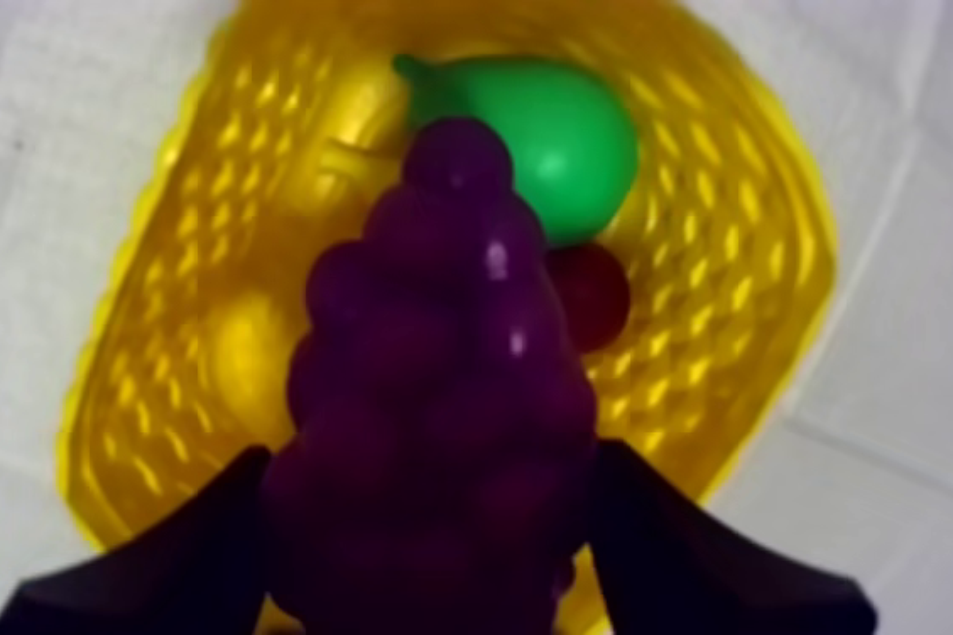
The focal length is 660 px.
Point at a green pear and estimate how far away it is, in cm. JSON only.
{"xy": [558, 125], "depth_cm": 18.1}
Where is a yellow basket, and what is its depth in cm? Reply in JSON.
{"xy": [786, 220], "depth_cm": 17.7}
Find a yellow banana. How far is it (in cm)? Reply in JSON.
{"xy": [345, 142], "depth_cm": 22.2}
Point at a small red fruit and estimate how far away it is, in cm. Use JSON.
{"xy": [599, 291], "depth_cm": 21.7}
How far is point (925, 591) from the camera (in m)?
0.363
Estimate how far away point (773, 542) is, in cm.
32.0
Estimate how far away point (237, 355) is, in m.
0.224
